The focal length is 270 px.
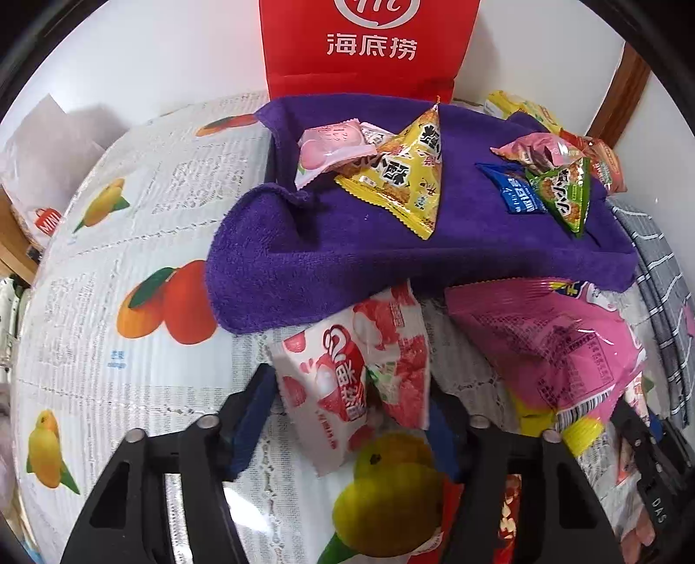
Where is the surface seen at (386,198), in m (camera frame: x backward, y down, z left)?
(-0.165, -0.068, -0.028)

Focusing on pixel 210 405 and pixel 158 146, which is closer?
pixel 210 405

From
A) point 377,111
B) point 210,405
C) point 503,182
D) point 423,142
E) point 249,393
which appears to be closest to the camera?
point 249,393

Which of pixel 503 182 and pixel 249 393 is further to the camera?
pixel 503 182

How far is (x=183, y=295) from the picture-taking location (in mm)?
138

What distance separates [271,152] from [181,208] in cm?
8.4

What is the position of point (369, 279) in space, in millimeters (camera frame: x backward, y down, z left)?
(-119, -10, -12)

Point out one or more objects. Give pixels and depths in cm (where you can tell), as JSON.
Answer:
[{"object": "pink snack bag", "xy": [552, 347]}, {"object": "yellow triangle pack", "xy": [408, 174], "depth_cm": 14.7}, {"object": "purple towel", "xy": [348, 260], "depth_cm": 11.1}]

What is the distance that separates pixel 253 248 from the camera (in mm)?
110

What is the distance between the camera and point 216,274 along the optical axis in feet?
0.369

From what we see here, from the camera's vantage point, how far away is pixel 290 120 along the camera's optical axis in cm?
18.9

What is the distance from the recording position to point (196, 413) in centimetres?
11.0

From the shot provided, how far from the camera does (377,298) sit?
122 mm

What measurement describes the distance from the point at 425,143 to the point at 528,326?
119 millimetres

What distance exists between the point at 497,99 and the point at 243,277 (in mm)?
446

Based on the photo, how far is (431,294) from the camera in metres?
0.136

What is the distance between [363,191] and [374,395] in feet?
0.416

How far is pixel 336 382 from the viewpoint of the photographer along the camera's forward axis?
10.5 cm
